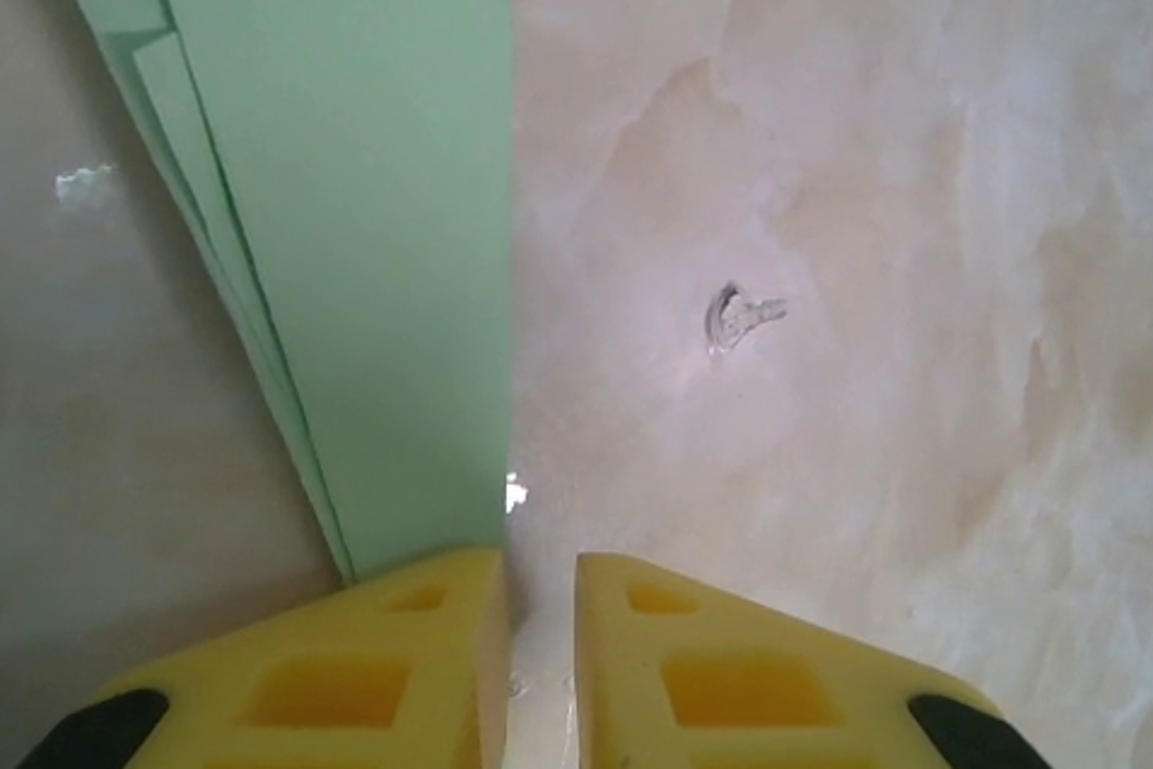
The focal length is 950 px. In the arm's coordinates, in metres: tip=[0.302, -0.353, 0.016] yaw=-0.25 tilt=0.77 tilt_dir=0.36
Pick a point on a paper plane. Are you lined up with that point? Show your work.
Paper plane: pixel (331, 25)
Spot straight below the gripper: (510, 581)
Error right in the image ~ -0.024 m
Error up in the image ~ 0.053 m
Image right, in the arm's axes = (cos(yaw), sin(yaw)) = (cos(-0.25), sin(-0.25)) = (0.969, -0.247)
Image up, in the arm's axes = (-sin(yaw), cos(yaw)) = (0.247, 0.969)
Move = error right * image right + error up * image up = -0.024 * (0.969, -0.247) + 0.053 * (0.247, 0.969) = (-0.010, 0.057) m
Goal = tip + move = (0.302, -0.353) + (-0.010, 0.057) = (0.292, -0.296) m
Length of the move = sqrt((-0.010)**2 + 0.057**2) = 0.058 m
Lined up (within 0.02 m)? 0.058 >= 0.02, so no
